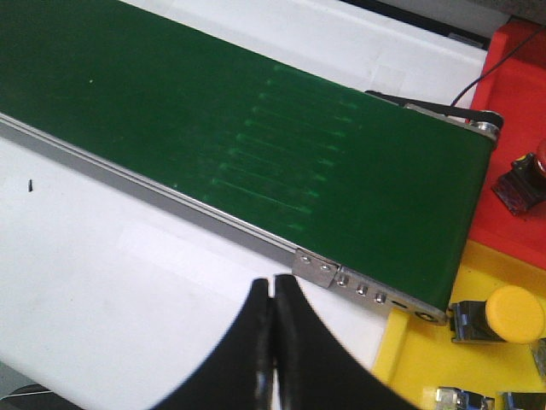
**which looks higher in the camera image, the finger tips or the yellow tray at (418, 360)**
The finger tips

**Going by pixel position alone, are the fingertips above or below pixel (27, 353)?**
Above

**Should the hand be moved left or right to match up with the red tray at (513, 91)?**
right

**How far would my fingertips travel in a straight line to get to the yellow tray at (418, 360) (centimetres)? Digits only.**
26.6

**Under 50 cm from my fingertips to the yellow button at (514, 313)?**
Yes

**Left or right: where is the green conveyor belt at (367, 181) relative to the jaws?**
right

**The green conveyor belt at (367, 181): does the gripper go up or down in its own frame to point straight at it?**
down

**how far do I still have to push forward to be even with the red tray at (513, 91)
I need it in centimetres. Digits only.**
35.0

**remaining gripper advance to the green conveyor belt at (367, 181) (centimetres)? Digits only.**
20.8

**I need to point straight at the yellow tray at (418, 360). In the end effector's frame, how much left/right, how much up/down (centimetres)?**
11.6 to the right, 17.0 down

